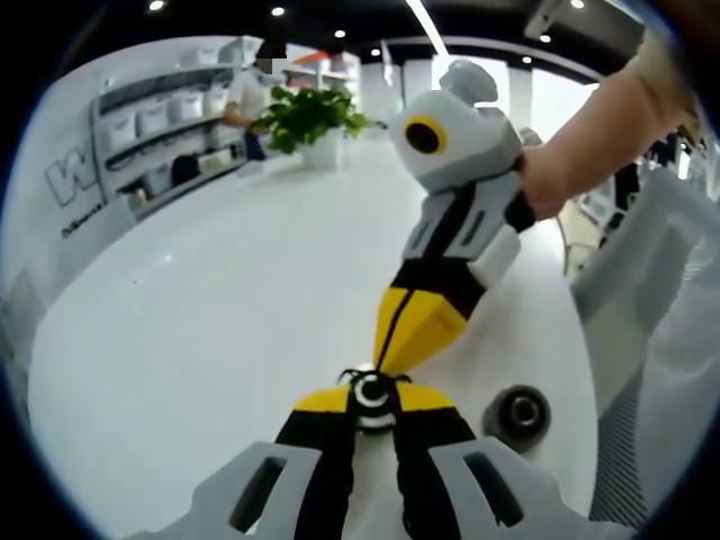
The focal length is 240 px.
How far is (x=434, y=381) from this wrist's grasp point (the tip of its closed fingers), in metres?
0.051

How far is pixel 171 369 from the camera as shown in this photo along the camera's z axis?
0.149 meters

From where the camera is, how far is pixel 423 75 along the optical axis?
11.184ft

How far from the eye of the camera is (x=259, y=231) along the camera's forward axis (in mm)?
350

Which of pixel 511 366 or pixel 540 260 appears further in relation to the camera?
pixel 540 260

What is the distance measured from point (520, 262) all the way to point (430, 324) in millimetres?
196

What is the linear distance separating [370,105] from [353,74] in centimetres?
77.8

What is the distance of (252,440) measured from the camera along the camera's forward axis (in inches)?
4.43

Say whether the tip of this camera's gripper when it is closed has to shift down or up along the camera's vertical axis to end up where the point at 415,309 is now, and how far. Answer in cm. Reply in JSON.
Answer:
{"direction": "up", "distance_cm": 4.2}

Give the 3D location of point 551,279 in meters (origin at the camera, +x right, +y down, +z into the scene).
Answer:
(0.206, 0.003, 0.210)

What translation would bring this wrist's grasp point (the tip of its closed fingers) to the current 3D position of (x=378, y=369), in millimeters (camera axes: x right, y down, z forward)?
(3, -7, 11)

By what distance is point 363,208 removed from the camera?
1.245ft

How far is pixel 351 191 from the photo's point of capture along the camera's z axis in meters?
0.461

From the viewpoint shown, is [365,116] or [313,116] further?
[365,116]

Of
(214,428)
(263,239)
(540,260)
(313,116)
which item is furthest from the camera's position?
(313,116)

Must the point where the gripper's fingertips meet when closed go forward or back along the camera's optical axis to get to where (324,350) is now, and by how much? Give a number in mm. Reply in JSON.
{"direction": "forward", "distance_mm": 54}

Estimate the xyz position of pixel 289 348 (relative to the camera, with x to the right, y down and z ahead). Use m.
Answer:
(-0.060, 0.055, 0.173)

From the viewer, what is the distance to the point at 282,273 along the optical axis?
0.251 metres

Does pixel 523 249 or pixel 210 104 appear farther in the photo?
pixel 210 104

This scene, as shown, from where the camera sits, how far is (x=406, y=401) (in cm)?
9.3

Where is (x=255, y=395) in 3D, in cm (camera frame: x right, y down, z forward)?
(-7.8, 8.2, 13.9)

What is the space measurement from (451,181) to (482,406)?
0.149 metres

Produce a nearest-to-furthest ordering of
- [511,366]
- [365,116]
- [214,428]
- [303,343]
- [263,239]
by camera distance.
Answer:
[214,428] < [511,366] < [303,343] < [263,239] < [365,116]

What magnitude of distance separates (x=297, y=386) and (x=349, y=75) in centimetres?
457.1

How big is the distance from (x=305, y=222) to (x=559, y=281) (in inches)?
14.16

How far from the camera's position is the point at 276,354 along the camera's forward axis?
6.60 inches

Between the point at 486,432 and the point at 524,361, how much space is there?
66mm
